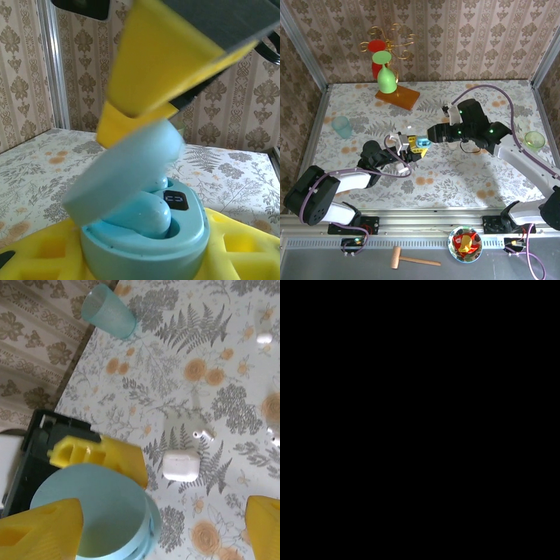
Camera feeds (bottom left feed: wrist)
farthest of the white case seen at (181, 465) and the spot at (122, 361) ... The spot at (122, 361).
the spot at (37, 346) depth (from camera) ... 64.7 cm.
the spot at (13, 442) range from camera ... 17.8 cm.
farther item, the spot at (81, 435) vs the spot at (24, 319) ... The spot at (24, 319).
the spot at (47, 548) range from camera ... 7.0 cm.
